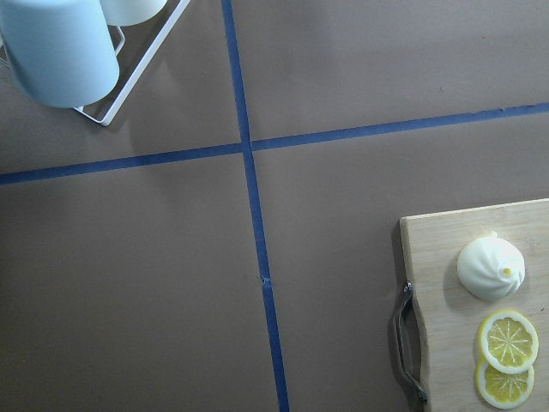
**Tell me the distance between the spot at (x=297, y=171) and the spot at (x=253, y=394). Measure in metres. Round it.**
roughly 0.22 m

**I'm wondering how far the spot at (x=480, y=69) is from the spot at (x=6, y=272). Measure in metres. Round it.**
roughly 0.51 m

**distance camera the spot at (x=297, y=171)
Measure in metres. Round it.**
roughly 0.40 m

